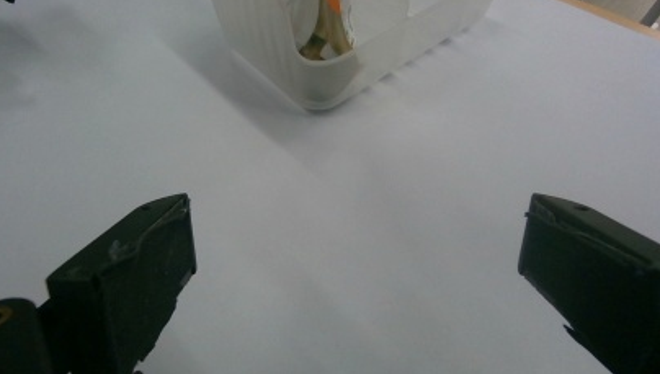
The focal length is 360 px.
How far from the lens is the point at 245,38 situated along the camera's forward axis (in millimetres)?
255

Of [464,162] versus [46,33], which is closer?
[464,162]

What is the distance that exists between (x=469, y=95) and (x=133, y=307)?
0.27 metres

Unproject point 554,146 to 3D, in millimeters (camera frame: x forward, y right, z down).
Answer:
(245, 155, -28)

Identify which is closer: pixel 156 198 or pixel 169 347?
pixel 169 347

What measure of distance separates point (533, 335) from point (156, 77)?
0.31 meters

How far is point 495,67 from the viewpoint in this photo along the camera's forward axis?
0.959 ft

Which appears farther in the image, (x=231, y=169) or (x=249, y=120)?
(x=249, y=120)

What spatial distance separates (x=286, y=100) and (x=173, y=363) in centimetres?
18.5

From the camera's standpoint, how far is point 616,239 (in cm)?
6.8

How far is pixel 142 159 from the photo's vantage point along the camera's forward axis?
236 mm

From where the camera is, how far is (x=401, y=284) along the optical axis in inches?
7.44

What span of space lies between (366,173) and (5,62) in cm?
31.5

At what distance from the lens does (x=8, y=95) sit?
10.62 inches

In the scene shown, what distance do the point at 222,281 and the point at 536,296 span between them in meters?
0.17

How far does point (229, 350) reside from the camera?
6.71 inches

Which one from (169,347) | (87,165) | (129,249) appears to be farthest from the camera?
(87,165)

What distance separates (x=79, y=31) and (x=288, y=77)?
22.5 cm

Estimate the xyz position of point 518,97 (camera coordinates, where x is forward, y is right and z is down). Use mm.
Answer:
(273, 145, -69)

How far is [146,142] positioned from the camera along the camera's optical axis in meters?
0.24

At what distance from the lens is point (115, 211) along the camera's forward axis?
0.700ft

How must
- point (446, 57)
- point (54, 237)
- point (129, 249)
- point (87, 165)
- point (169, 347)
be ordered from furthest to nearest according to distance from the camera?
point (446, 57), point (87, 165), point (54, 237), point (169, 347), point (129, 249)

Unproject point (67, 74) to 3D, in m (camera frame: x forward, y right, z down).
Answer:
(0.284, -0.214, -0.092)
